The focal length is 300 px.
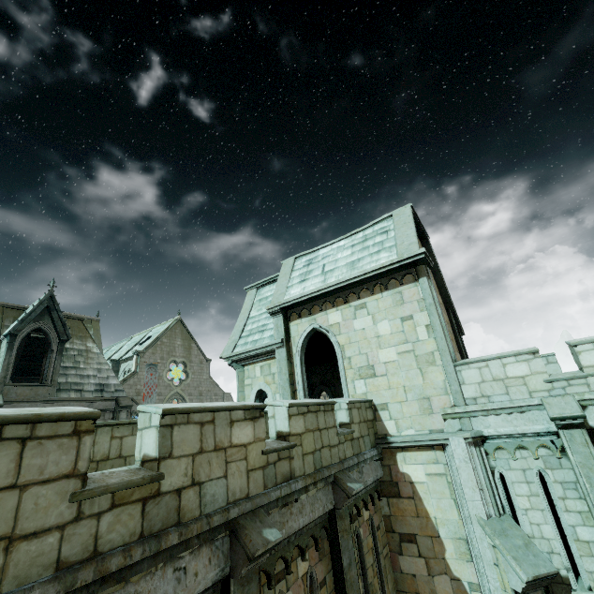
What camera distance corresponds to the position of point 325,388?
17427mm

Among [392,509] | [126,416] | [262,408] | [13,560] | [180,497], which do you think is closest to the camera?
[13,560]

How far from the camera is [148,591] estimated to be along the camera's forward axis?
3444 mm

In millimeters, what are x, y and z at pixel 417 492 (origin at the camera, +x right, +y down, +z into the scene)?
(3614, 5858, 8974)

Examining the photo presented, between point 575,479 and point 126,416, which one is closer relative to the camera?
point 575,479

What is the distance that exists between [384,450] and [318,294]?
5.93 metres

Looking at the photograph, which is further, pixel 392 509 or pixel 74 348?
pixel 74 348

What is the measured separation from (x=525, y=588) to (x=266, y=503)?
655cm

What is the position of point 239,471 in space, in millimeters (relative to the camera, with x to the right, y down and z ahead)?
(-950, 2901, 4979)

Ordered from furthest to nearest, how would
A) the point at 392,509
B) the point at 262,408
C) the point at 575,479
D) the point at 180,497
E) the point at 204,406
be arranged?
the point at 392,509, the point at 575,479, the point at 262,408, the point at 204,406, the point at 180,497

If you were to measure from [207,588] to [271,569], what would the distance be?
1520 millimetres

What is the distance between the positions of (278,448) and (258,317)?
395 inches

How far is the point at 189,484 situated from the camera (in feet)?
13.9

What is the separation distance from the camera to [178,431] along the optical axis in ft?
14.2

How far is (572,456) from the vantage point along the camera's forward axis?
23.2ft

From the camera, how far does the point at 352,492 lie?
671 cm

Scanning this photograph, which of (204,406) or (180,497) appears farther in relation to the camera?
(204,406)

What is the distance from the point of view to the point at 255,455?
5.36 metres

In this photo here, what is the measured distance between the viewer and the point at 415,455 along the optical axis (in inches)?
364

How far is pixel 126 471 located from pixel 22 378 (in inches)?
1159

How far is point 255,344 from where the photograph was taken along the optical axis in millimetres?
13778

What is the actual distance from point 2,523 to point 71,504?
1.76 feet

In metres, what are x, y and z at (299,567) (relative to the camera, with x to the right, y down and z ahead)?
(0.05, 5.19, 5.76)
